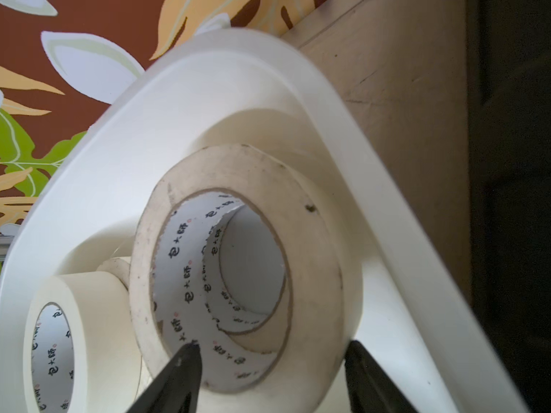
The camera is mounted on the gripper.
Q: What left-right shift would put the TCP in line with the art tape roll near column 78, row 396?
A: Left 12.4 cm
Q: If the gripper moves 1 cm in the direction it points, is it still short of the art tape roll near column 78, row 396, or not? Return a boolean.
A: True
